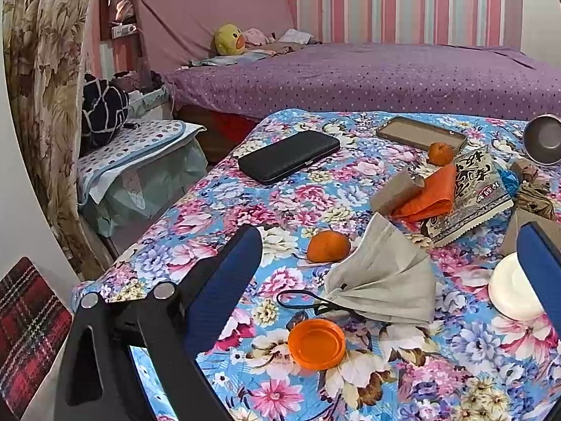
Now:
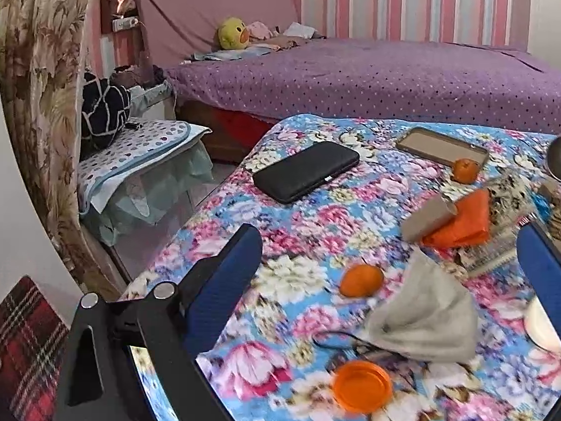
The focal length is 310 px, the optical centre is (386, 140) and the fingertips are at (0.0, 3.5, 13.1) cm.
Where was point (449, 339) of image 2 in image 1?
[404, 300]
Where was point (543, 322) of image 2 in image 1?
[509, 291]
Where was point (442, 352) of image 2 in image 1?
[397, 312]
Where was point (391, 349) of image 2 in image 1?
[347, 307]
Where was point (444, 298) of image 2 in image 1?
[402, 261]
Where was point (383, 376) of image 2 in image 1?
[338, 334]
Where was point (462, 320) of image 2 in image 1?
[420, 282]
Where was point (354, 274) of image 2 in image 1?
[320, 240]
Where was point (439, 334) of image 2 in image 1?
[395, 294]
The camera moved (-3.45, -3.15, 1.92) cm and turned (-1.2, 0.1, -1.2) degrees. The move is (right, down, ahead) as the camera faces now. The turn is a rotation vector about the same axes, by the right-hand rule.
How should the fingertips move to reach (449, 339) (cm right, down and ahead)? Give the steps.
Match in image 1: (404, 300)
Lens distortion: too large to triangulate
Depth by eye ≈ 18.4 cm
Right of the camera ≈ 4.4 cm
Down from the camera ≈ 14.2 cm
Offset = (right, down, depth) - fingertips = (4.4, 14.2, 18.4) - (0.0, 3.5, 13.1) = (4.4, 10.7, 5.3) cm
Between the fingers? no
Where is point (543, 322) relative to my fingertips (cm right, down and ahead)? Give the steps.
Match in image 1: (509, 291)
Lens distortion: too large to triangulate
Depth by eye ≈ 18.8 cm
Right of the camera ≈ 12.2 cm
Down from the camera ≈ 14.2 cm
Offset = (right, down, depth) - fingertips = (12.2, 14.2, 18.8) - (0.0, 3.5, 13.1) = (12.2, 10.7, 5.7) cm
Between the fingers? no
